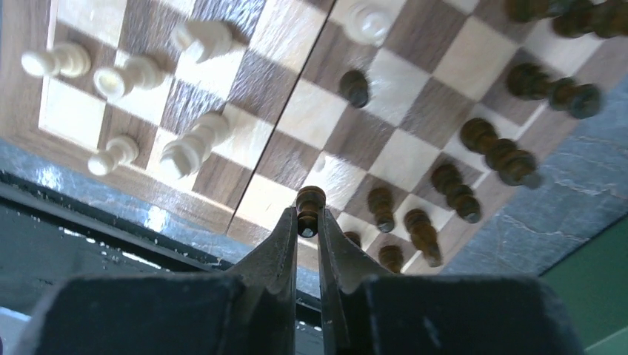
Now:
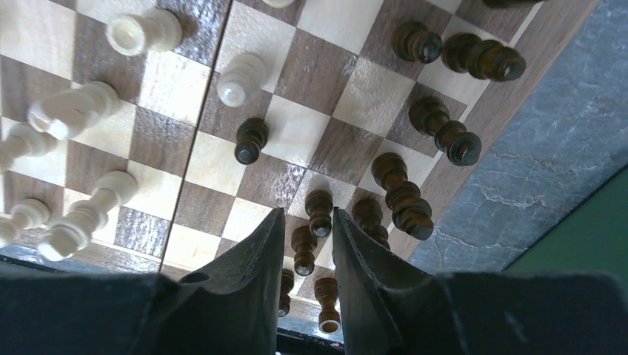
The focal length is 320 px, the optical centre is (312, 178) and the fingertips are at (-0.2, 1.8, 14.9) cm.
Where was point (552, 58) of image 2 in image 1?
out of view
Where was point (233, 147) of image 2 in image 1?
[330, 99]
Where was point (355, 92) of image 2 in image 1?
[459, 52]
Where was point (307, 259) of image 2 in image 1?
[390, 215]
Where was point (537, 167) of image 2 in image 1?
[613, 153]
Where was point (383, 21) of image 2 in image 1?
out of view
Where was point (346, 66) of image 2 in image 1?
[455, 25]
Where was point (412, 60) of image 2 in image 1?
[526, 19]
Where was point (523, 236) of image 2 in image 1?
[587, 225]
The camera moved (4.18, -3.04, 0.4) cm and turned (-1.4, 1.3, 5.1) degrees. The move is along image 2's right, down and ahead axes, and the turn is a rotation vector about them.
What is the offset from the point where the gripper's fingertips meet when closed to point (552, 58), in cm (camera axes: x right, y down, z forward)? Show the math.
Same point in image 1: out of view, so can't triangulate
Depth: about 14.6 cm
Right of the camera: about 11.1 cm
Down from the camera: about -5.5 cm
Offset = (right, down, depth) - fingertips = (11.1, -5.5, 14.6) - (-0.2, 1.8, 14.9) = (11.3, -7.3, -0.3) cm
If I closed now, would that point be between the fingertips? no
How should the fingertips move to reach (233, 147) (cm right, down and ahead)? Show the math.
Same point in image 1: (330, 99)
Lens distortion: small
Without the rotation = (330, 99) rotated by (1.4, -1.3, -5.1) degrees = (315, 90)
Parallax in x = 315 - 233 = 82 px
Pixels from centre = 315 - 312 = 3 px
Depth = (focal length * move right - pixels from centre * move ahead) / parallax = (320 * 4.18 - 3 * 0.4) / 82 = (1337.6 - 1.2) / 82 = 1336.4 / 82 = 16.3 cm
Right of the camera = (x - centre x) * depth / focal length = (233 - 312) * 16.3 / 320 = -4.0 cm
Down from the camera = (y - centre y) * depth / focal length = (147 - 178) * 16.3 / 320 = -1.6 cm
Offset = (right, down, depth) - fingertips = (-4.0, -1.6, 16.3) - (-0.2, 1.8, 14.9) = (-3.8, -3.4, 1.4) cm
If I closed now, would that point be between the fingertips? no
